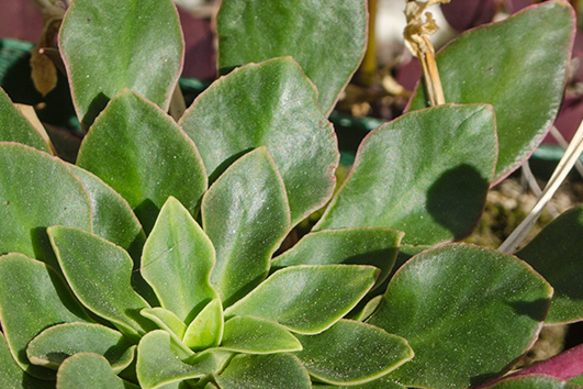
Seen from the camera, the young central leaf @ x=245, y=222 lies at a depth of 303mm.
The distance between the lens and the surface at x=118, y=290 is 293mm.
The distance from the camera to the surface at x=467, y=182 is 311mm.
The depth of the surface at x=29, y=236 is 292mm.
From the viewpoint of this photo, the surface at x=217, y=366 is 289mm away.
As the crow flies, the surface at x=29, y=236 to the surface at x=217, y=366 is 49mm.
